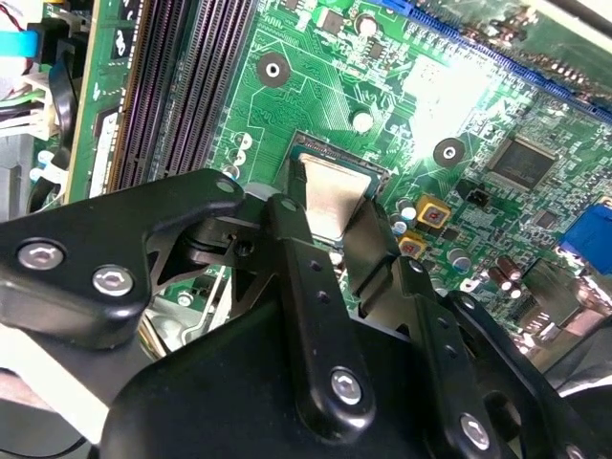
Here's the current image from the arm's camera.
Q1. The spot at column 242, row 125 — depth? Roughly is fine. Spell it out.
A1. fifteen centimetres

Q2. Nearer to camera: the spot at column 100, row 225, or the spot at column 299, row 161?
A2. the spot at column 100, row 225

Q3. closer one? the spot at column 231, row 233 / the spot at column 176, row 71
A3. the spot at column 231, row 233

